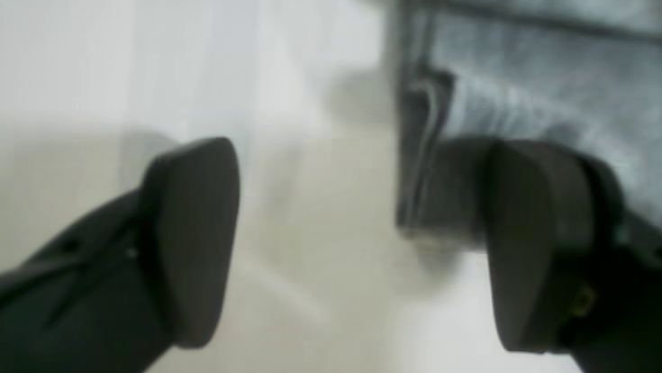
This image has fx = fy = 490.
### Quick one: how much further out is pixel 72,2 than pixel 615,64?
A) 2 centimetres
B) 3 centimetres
B)

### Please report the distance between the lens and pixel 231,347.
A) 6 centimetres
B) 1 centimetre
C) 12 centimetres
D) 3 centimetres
C)

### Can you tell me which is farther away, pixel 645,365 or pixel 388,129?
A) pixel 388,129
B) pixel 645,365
A)

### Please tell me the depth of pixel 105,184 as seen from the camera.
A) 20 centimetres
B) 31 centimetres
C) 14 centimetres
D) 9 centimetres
C)

